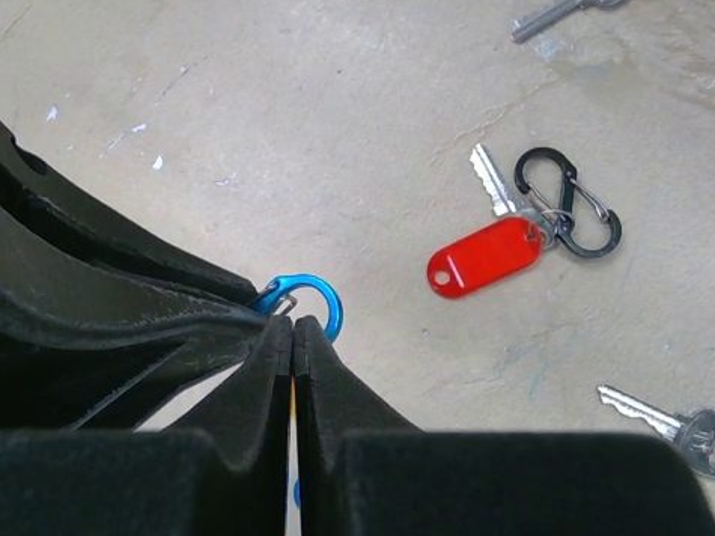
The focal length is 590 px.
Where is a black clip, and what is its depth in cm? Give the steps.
Position in the image: (560, 216)
Edges: (524, 154), (609, 252)
Span in the image = sqrt((609 - 524)^2 + (252 - 154)^2) = 130 px
Physical span: about 5.1 cm
Distance from the camera = focal length * physical span / span in the image = 590 * 5.1 / 130 = 23.1 cm
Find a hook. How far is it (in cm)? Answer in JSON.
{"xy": [279, 291], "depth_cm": 16.3}
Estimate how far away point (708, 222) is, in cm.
22.6
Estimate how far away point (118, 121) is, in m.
0.30
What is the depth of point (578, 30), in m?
0.24
